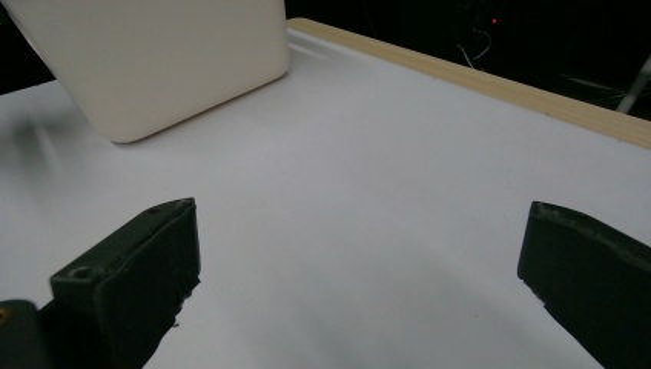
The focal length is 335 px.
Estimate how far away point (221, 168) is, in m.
0.316
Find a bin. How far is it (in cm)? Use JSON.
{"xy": [161, 62], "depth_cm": 32.3}
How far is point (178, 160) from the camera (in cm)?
32.9
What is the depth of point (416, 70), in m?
0.443
